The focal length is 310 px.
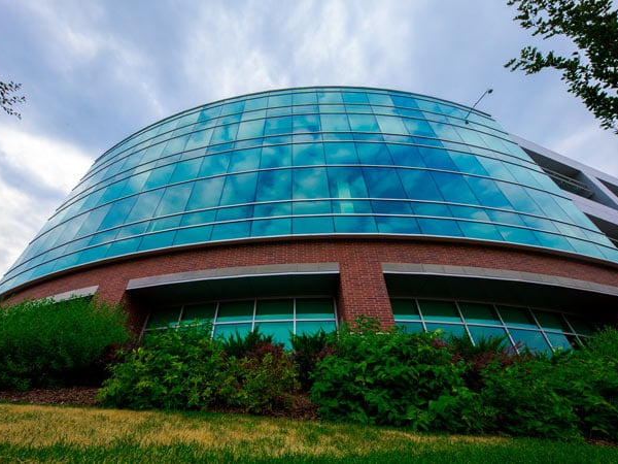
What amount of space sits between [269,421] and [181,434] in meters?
1.63

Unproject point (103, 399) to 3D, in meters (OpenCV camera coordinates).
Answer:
(-4.02, 3.25, 5.81)

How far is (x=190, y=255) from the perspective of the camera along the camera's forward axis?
11.4m

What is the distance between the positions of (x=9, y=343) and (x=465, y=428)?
9.75 metres

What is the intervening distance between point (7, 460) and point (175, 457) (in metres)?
1.43

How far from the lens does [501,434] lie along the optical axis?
5435 mm

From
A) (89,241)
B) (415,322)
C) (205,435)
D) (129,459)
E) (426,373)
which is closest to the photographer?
(129,459)

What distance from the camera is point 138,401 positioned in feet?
18.2

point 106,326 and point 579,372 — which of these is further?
point 106,326

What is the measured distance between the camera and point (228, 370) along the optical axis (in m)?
6.21

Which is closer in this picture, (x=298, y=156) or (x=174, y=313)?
(x=174, y=313)

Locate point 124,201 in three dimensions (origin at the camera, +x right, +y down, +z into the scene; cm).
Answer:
(-931, -154, 1503)

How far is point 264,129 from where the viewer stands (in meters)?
16.7

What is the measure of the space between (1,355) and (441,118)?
21774 millimetres

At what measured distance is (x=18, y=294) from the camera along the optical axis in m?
13.7

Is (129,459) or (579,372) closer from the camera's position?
(129,459)

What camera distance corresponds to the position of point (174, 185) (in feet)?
47.7

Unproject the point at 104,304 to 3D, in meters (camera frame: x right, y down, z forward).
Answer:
(-6.19, 2.18, 9.01)

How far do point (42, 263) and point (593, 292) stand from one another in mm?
23103

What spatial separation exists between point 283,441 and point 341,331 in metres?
3.37

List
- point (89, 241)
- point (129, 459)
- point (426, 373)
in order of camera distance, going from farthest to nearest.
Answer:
point (89, 241)
point (426, 373)
point (129, 459)

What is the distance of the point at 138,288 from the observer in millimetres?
10799

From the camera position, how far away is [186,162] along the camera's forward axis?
15.7 metres
